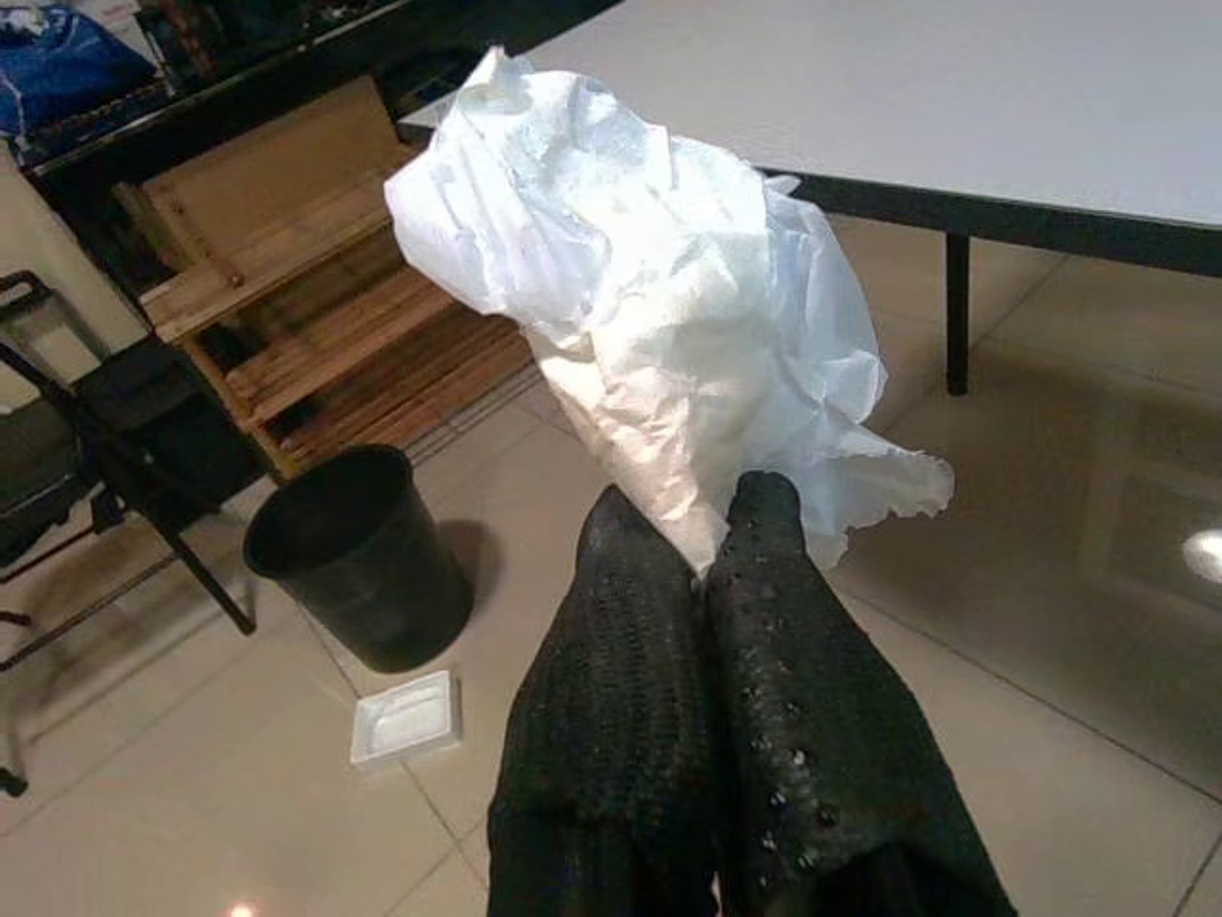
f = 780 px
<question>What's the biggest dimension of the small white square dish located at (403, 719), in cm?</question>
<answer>15.0 centimetres or so.</answer>
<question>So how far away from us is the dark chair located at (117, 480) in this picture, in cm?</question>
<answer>114.6 centimetres or so.</answer>
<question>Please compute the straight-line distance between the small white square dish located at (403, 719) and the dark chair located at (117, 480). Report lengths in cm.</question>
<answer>Straight line: 56.9 centimetres.</answer>
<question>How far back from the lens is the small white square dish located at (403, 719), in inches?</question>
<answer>It's roughly 40.0 inches from the lens.</answer>
